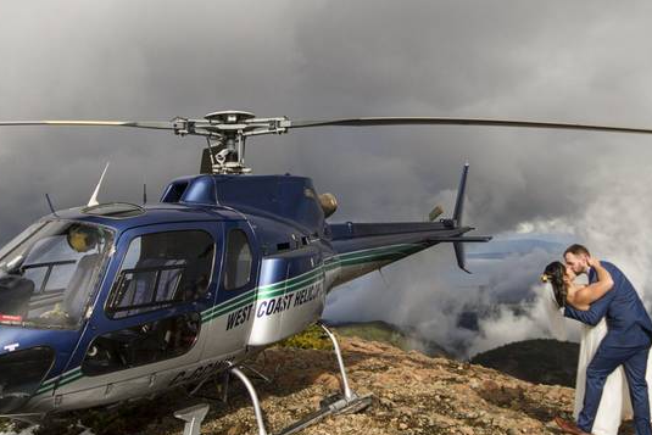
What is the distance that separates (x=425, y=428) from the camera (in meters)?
7.72

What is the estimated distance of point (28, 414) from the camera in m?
5.57

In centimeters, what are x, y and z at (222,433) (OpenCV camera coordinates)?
(-150, 308, 761)

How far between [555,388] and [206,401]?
695 centimetres

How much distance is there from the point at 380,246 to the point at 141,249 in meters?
7.08

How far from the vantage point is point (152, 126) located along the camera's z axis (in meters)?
8.66

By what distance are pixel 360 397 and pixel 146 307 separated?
409 centimetres

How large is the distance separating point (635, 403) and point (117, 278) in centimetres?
682

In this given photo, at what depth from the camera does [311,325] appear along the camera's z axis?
29.5 ft

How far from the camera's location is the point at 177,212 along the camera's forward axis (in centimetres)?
669

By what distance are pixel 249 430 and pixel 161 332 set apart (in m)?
2.37

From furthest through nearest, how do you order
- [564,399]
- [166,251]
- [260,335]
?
[564,399]
[260,335]
[166,251]

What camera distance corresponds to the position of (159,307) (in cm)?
612

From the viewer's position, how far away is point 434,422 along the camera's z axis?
26.0 ft

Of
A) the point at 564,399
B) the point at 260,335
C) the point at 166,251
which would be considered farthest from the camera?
the point at 564,399

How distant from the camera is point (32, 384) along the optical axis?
17.7ft

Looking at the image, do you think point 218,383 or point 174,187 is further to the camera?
point 218,383

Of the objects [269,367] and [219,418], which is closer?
[219,418]

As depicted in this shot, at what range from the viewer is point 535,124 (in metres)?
7.76

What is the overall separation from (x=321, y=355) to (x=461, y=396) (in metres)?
4.72

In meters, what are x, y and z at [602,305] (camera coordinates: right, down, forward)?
(3.71, 1.15, 6.72)

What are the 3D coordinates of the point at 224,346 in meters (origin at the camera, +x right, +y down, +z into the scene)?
(-1.38, 1.73, 7.00)
